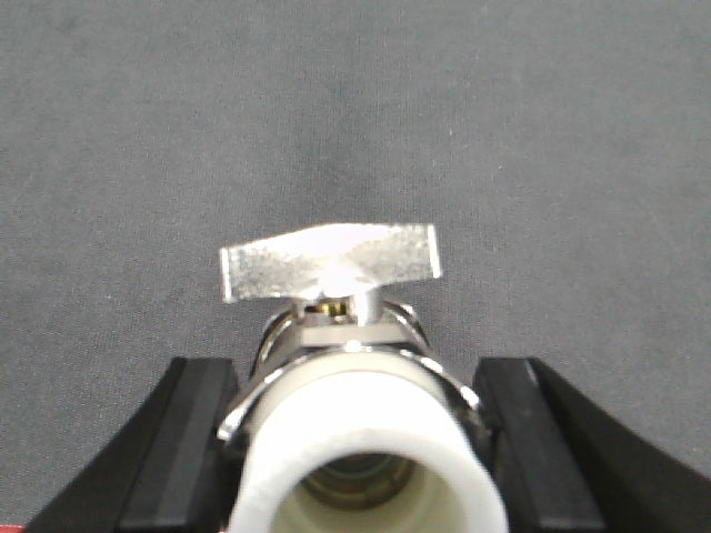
pixel (310, 468) depth (from camera):
8 cm
sensor-to-pixel (386, 394) distance:
9 cm
Distance (pixel (671, 356), pixel (496, 486)):
32 cm
